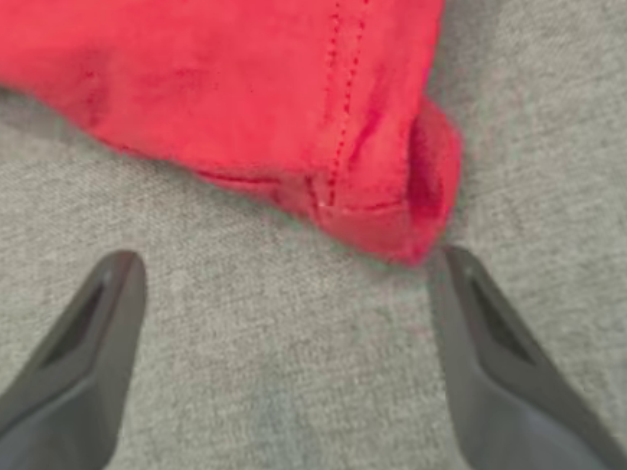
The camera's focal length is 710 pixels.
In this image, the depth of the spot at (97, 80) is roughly 5.8 inches.
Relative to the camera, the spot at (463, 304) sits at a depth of 3.8 inches.
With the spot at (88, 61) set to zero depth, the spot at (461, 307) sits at -2.1 inches.
